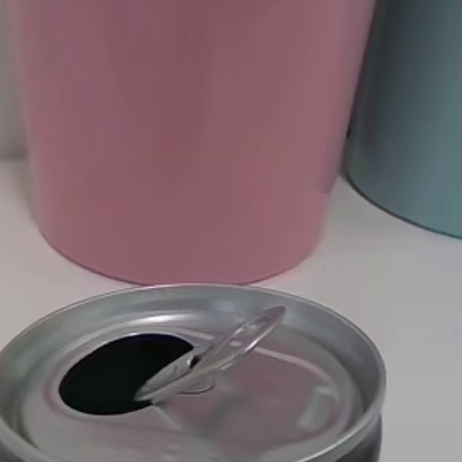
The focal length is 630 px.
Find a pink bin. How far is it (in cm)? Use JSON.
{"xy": [190, 37], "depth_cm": 21.6}
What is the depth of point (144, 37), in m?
0.22
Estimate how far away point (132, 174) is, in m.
0.25
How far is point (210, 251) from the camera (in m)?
0.27
